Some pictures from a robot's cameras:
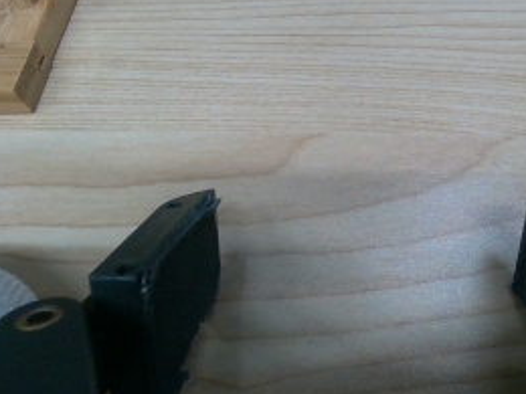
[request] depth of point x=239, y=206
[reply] 0.116 m
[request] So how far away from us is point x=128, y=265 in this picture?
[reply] 0.066 m
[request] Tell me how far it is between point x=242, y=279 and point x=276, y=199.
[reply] 0.023 m
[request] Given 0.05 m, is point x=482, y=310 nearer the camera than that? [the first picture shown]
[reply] No
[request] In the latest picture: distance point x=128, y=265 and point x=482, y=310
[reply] 0.077 m
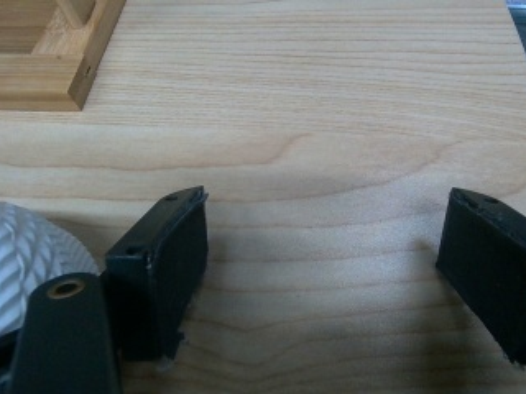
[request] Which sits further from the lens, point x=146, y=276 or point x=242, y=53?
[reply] Point x=242, y=53
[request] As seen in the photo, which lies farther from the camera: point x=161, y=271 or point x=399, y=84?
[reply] Point x=399, y=84
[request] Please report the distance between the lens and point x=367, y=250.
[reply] 0.105 m
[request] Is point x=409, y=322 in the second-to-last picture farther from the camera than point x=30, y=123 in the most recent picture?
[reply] No
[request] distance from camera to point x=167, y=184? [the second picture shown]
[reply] 0.119 m
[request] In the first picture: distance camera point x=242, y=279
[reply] 0.106 m
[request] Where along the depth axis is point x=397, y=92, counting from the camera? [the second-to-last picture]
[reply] 0.130 m
